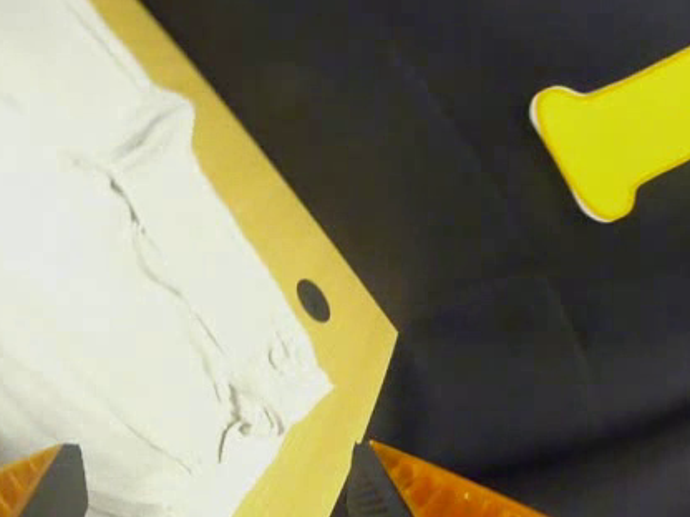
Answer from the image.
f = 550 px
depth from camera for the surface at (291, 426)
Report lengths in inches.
about 16 inches
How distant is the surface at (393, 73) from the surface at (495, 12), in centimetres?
about 13 centimetres
